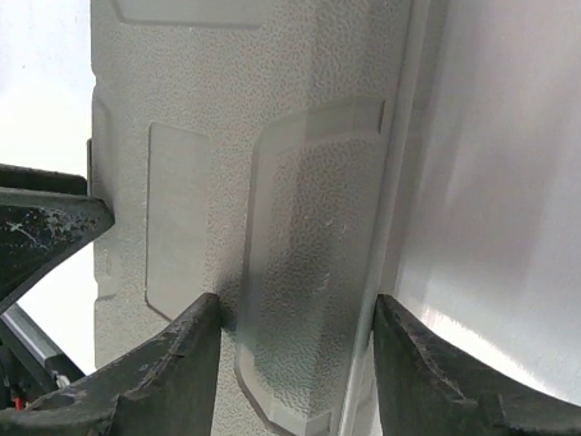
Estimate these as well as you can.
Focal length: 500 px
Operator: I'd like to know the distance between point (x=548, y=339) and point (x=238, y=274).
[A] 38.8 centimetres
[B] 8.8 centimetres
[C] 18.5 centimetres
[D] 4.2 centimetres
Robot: [B] 8.8 centimetres
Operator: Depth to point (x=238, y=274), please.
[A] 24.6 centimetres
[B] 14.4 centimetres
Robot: [B] 14.4 centimetres
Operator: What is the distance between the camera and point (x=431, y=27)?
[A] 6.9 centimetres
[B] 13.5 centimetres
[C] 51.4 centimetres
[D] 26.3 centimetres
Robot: [B] 13.5 centimetres
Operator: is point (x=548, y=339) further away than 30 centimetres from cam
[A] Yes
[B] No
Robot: [B] No
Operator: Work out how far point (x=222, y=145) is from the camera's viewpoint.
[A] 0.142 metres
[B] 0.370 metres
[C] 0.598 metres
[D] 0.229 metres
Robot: [A] 0.142 metres
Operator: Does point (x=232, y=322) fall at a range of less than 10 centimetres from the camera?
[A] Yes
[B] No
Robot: [B] No
